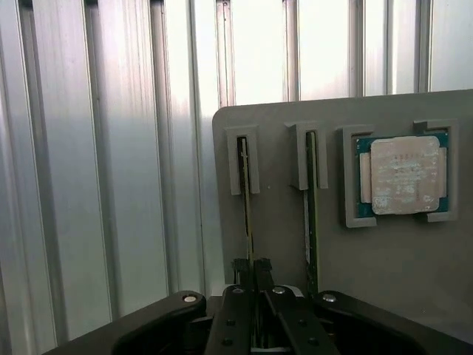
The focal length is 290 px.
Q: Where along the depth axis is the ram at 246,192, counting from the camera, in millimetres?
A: It's about 155 millimetres away.
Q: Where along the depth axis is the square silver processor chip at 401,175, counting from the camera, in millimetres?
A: It's about 160 millimetres away.
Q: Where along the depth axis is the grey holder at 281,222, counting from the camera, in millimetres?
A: It's about 176 millimetres away.
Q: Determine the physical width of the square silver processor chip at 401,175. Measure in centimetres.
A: Close to 4.3 centimetres.
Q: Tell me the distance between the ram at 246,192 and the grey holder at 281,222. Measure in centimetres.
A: Just about 3.6 centimetres.
